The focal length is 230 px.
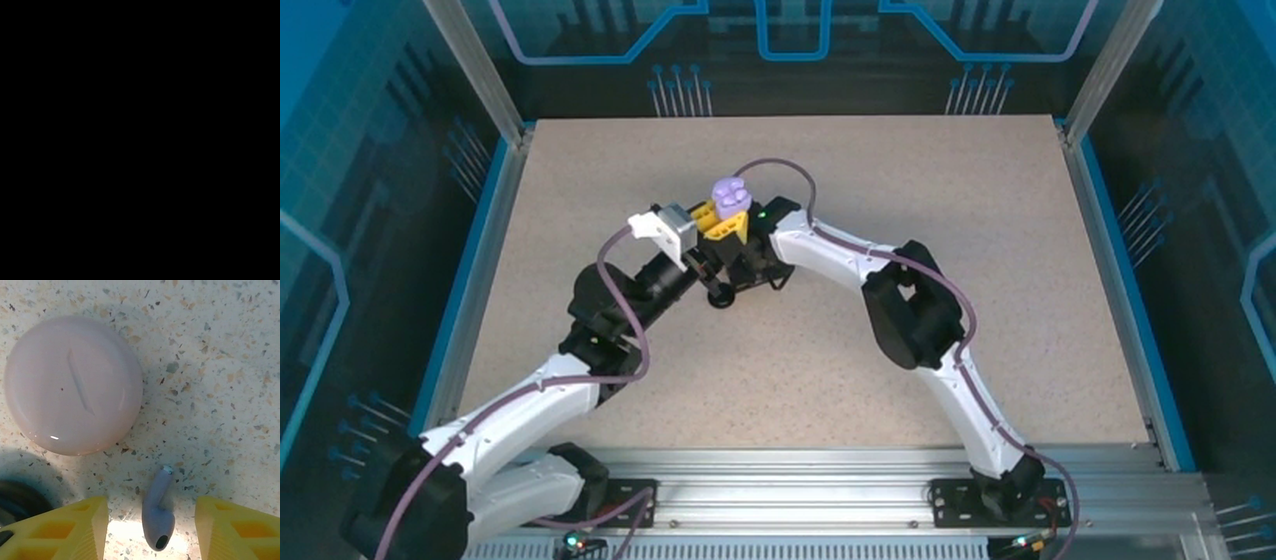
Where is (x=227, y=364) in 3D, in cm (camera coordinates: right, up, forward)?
(3.5, 2.2, 8.9)

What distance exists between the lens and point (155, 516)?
3.60 inches

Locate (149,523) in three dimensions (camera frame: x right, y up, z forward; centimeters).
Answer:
(0.4, -4.1, 9.0)

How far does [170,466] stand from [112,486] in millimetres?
27

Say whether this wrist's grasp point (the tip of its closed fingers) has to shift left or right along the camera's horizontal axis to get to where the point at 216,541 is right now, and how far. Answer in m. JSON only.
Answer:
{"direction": "right", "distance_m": 0.018}

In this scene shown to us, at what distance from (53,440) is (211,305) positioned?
0.255 feet

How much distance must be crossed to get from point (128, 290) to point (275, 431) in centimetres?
8.1

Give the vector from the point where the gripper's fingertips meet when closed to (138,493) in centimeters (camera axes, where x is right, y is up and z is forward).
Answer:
(-0.5, 0.3, 0.7)

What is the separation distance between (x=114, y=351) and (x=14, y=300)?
51mm

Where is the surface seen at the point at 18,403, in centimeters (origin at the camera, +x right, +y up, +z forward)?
(-4.3, 0.6, 8.1)

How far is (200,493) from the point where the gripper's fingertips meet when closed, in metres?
0.02

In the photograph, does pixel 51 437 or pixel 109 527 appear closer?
pixel 51 437

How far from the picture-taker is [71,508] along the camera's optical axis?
0.257 feet

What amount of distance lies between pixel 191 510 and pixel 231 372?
0.06 m

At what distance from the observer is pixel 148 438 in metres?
0.10

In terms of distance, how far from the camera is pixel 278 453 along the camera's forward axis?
0.302 ft

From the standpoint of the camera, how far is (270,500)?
0.10m

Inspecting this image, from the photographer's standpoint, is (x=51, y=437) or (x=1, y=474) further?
(x=1, y=474)

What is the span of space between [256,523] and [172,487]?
0.122 ft

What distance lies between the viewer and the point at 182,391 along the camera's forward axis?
0.09 m

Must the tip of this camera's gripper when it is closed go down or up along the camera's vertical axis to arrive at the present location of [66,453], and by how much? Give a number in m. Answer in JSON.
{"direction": "up", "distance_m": 0.023}

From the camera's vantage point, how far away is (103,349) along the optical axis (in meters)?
0.08

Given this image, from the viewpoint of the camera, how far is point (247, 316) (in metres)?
0.09

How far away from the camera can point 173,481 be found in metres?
0.10
